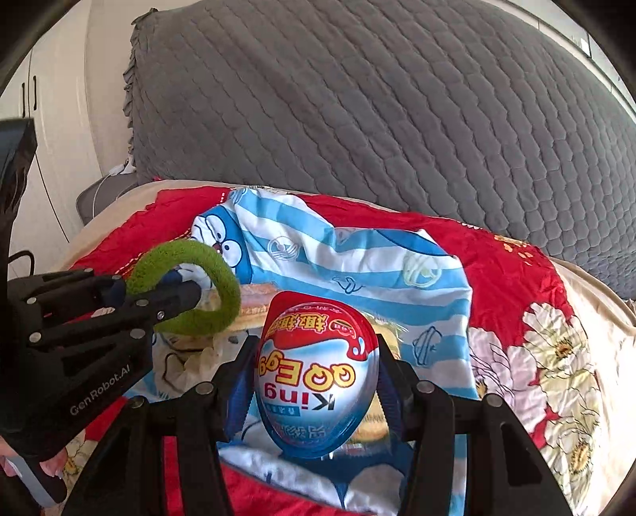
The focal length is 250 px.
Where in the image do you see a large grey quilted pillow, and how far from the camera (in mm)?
(398,111), 354 mm

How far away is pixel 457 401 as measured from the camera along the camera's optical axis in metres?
0.067

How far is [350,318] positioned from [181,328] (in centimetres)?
12.1

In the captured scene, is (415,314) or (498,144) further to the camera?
(498,144)

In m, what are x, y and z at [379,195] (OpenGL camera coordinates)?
(0.126, 0.164, -0.456)

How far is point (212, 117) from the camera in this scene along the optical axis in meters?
0.434

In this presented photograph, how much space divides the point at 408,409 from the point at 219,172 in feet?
1.952

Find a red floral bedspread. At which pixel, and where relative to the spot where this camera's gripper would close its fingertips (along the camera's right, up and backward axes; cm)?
[517, 278], offset (28.7, 3.5, -13.4)

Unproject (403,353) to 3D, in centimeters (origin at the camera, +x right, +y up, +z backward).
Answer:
(8.2, -7.1, -21.1)

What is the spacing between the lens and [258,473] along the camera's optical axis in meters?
0.116

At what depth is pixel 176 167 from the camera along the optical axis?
525mm

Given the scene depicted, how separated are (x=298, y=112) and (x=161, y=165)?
1.381 feet

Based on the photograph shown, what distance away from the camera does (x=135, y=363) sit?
72mm

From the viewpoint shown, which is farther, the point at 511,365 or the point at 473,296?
the point at 473,296

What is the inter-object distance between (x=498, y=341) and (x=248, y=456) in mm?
263

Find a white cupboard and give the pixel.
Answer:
[48,99]

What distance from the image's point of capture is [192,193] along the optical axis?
1.344ft

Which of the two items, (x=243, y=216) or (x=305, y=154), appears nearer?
(x=243, y=216)

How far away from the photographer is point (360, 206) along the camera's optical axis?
1.300 feet

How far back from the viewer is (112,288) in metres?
0.104
